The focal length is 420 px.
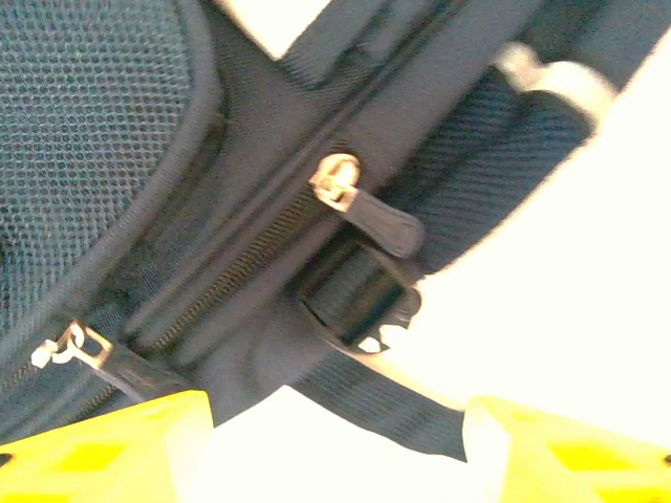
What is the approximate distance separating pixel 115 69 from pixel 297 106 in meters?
0.044

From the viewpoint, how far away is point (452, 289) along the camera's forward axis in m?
0.172

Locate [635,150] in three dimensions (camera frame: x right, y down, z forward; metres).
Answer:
(0.125, -0.044, 0.171)

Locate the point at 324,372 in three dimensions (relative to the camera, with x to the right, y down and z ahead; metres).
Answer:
(-0.005, 0.048, 0.170)

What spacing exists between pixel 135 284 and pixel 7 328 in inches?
1.16

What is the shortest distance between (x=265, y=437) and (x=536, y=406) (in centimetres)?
11.5

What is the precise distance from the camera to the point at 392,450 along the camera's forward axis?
17.4 cm

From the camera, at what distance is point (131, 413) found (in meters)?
0.079

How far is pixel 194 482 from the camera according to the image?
3.38 inches

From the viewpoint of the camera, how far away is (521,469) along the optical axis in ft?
0.218

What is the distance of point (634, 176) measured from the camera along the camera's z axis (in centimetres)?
17.1

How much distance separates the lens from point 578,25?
0.127 m

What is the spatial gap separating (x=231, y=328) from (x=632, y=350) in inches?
6.49

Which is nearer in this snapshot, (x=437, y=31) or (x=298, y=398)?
(x=437, y=31)

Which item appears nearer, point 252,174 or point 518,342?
point 252,174

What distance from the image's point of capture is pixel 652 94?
0.170 meters

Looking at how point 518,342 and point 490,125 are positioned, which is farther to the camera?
point 518,342

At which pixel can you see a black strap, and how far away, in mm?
(388, 398), 171 mm
